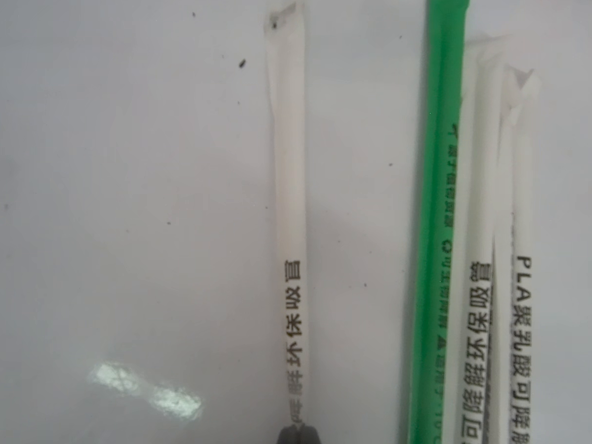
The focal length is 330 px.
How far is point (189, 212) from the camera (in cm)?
10.0
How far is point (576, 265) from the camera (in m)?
0.119
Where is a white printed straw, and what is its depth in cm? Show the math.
Position in the image: (286, 19)
Edges: (284, 6), (290, 413)
Size in the image = √((290 - 284)² + (413 - 6)²) = 407 px
Real size ≈ 12.3 cm
Distance from the camera = focal length × real size / size in the image = 330 × 12.3 / 407 = 10.0 cm
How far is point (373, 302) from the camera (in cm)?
10.7
